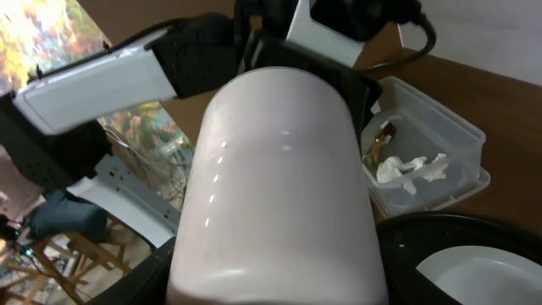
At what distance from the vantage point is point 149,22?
755 mm

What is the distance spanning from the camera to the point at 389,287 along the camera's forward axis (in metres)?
0.07

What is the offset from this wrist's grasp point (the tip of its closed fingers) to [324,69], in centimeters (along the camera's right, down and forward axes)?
(3.3, -8.3, 6.8)

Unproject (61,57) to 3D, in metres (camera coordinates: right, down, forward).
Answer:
(-1.628, -0.744, 2.137)

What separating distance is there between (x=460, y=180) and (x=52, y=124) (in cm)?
63.0

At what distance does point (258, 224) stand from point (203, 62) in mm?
210

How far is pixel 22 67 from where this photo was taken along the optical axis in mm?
2124

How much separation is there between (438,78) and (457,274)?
0.57 metres

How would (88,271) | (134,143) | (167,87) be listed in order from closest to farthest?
(167,87) → (88,271) → (134,143)

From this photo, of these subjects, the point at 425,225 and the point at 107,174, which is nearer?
the point at 107,174

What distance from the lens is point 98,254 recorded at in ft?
5.90

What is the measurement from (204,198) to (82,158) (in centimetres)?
35.0

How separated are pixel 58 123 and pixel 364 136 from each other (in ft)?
2.10

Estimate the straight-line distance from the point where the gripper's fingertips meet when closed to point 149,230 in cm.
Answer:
38.5

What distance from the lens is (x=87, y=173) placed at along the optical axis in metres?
0.35

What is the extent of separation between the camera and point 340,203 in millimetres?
75

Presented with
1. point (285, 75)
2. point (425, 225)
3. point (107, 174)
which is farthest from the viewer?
point (425, 225)

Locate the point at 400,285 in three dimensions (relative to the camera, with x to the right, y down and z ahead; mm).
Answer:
(33, 33, 68)

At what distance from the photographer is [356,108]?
0.16 meters

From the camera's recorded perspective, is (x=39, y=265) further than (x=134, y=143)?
No

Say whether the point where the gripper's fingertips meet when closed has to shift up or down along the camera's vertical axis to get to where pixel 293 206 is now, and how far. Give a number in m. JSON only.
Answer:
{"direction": "up", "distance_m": 0.021}

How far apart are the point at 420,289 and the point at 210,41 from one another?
22.9 centimetres

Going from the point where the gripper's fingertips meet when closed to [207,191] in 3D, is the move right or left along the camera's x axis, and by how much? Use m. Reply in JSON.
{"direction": "left", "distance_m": 0.017}

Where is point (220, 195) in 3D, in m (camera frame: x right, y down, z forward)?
(-0.013, 0.012, 0.075)

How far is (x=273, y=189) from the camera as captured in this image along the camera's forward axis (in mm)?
72

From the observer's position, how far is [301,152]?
8.0 cm

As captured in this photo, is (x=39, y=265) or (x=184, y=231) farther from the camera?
(x=39, y=265)
